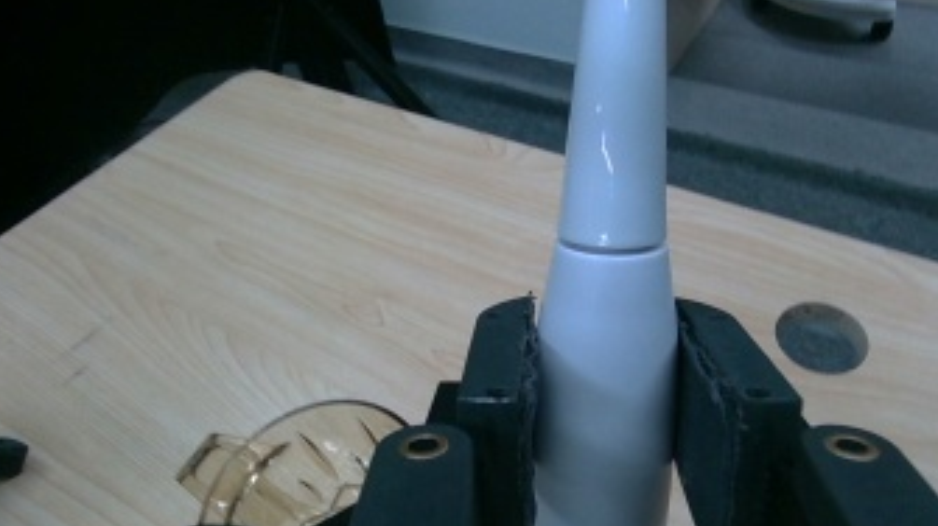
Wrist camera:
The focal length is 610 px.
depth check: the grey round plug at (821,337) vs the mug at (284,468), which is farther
the grey round plug
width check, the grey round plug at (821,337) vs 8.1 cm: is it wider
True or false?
false
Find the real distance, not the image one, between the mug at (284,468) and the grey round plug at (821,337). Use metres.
0.28 m
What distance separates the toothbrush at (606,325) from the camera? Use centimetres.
9 cm
